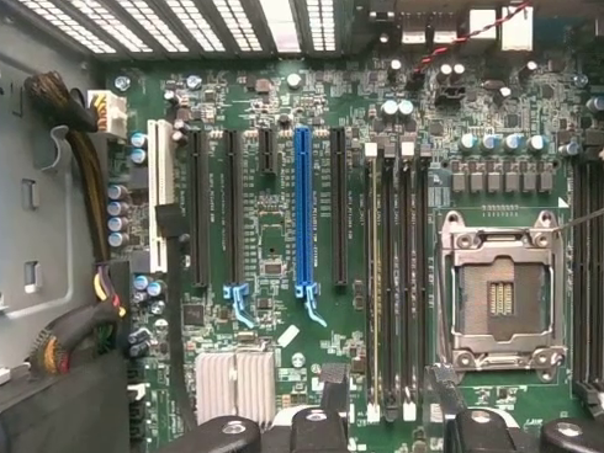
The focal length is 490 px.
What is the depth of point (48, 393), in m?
0.197
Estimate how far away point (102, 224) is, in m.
0.277
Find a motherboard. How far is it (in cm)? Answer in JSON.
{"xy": [379, 208], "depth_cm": 28.5}
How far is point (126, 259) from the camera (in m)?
0.283
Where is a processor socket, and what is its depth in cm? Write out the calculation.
Position in the image: (506, 276)
Edge pixels: (501, 228), (501, 368)
Size in the image = 368 − 228 = 140 px
Physical size ≈ 8.3 cm
Distance from the camera = focal length × physical size / size in the image = 490 × 8.3 / 140 = 29.1 cm
